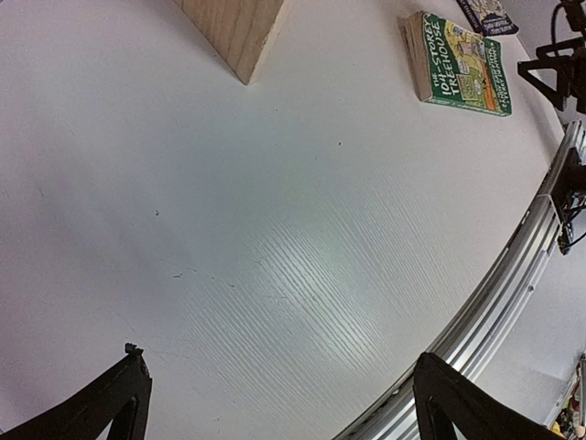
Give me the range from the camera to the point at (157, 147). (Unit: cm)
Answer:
Depth: 27.9 centimeters.
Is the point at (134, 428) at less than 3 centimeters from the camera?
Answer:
no
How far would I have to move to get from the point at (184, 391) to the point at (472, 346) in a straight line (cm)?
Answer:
It's about 38.8 centimeters.
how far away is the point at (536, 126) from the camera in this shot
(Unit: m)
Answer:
Roughly 0.461 meters.
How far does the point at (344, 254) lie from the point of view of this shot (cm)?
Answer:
About 32.7 centimeters from the camera.
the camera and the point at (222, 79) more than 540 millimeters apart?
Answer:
no
